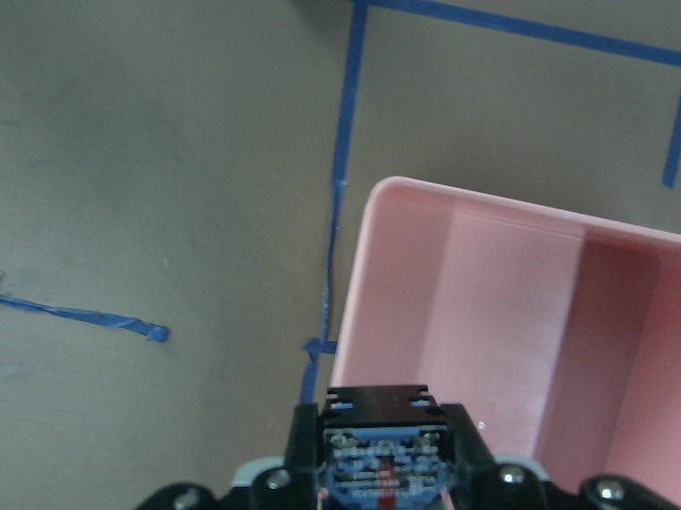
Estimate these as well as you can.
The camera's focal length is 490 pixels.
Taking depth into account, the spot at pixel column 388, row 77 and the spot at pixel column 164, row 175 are 164 millimetres apart.
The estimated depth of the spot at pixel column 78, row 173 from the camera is 328 millimetres.
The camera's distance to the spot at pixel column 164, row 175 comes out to 330 millimetres.
